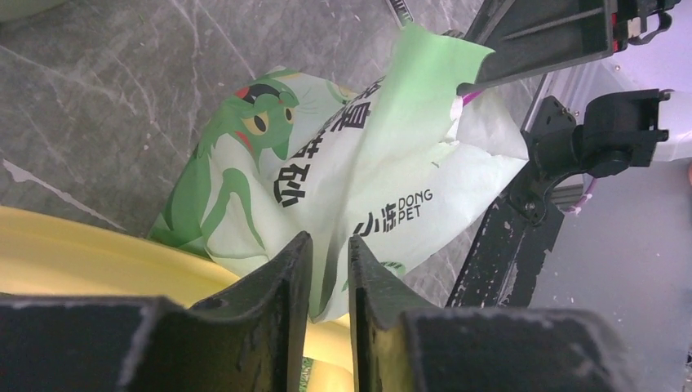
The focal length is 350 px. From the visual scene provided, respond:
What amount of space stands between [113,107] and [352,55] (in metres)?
0.25

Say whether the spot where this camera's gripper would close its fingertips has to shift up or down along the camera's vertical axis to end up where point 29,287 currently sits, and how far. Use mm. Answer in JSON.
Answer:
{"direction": "down", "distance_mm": 23}

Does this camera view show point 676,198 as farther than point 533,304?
Yes

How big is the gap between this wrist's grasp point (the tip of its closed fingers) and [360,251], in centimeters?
3.4

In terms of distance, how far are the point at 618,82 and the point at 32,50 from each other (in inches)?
32.81

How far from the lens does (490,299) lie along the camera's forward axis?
44.8 cm

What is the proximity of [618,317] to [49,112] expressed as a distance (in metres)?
0.77

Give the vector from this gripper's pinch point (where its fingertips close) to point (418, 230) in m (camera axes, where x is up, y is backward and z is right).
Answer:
(-0.001, -0.049, 0.047)

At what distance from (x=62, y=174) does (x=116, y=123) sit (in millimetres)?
59

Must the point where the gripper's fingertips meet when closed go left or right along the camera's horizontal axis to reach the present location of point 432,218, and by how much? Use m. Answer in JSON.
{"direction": "right", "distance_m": 0.056}

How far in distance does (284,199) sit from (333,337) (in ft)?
0.39

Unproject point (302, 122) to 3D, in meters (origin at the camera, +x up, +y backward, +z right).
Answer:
(0.056, -0.261, -0.032)

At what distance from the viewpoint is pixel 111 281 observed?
0.18 metres

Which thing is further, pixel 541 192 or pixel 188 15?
pixel 541 192

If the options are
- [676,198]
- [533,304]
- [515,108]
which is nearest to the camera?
[533,304]

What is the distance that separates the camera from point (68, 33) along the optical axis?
0.987 feet

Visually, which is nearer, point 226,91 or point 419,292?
point 226,91

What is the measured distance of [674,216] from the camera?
65.3 centimetres

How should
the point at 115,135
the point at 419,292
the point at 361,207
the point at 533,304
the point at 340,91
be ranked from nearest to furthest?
the point at 361,207 < the point at 340,91 < the point at 115,135 < the point at 419,292 < the point at 533,304

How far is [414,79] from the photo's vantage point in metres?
0.18

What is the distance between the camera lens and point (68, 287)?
165 millimetres

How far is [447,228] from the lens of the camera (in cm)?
21.1

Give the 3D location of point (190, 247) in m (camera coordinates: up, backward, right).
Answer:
(-0.036, -0.253, -0.111)

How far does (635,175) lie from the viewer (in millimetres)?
617

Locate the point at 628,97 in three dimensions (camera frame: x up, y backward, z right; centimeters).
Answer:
(11.5, -39.7, 32.3)

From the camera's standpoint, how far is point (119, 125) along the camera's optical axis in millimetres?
308

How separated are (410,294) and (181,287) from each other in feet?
0.56
